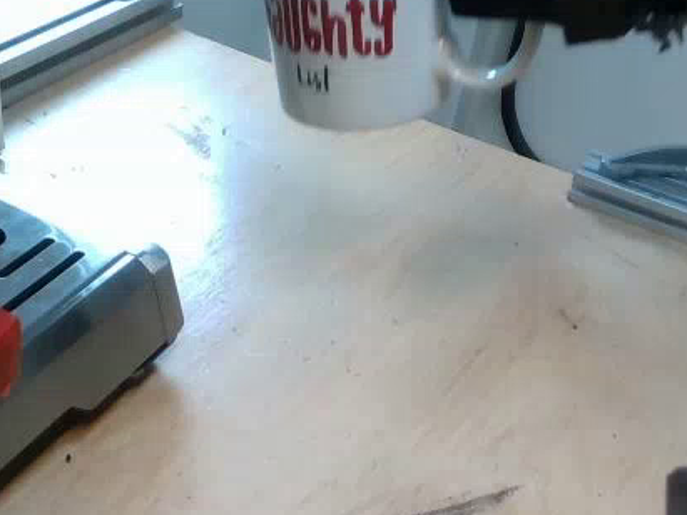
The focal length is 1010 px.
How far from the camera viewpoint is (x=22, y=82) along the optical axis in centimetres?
64.0

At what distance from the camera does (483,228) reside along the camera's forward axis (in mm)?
602

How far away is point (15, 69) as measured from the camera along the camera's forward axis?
626mm

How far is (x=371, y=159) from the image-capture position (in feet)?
2.125

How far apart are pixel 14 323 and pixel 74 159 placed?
16.84 inches

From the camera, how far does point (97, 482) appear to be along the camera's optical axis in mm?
401

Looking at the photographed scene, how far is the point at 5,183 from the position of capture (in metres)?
0.470

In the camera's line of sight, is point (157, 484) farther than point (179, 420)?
No

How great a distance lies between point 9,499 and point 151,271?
110mm

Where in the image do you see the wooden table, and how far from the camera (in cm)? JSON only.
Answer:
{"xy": [412, 397], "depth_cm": 47.1}

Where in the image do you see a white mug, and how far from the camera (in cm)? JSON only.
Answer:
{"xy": [346, 9], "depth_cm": 41.7}

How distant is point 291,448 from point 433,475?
0.204 ft

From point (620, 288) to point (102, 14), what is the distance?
384 millimetres

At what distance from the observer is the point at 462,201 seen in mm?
622

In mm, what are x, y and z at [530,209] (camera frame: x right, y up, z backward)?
(113, 29, -626)

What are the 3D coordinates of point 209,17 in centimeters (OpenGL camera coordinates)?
(-19.8, 35.3, -151.5)

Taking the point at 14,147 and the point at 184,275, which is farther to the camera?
the point at 14,147

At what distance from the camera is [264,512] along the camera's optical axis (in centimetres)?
40.2

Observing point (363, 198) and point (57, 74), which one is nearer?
point (363, 198)
